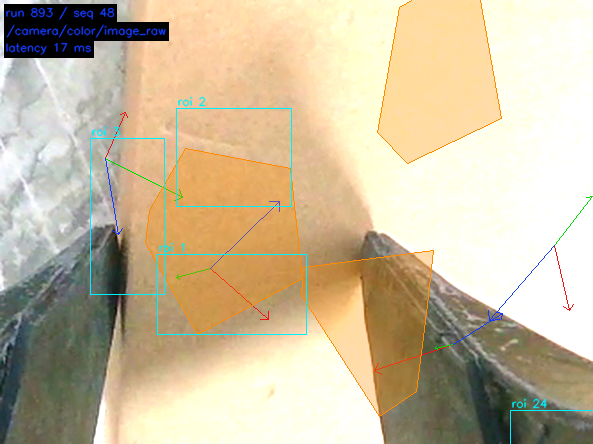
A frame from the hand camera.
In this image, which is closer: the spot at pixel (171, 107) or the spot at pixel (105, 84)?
spot at pixel (171, 107)
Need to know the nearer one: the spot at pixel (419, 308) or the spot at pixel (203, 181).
spot at pixel (419, 308)
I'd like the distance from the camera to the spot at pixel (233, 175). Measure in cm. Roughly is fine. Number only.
14
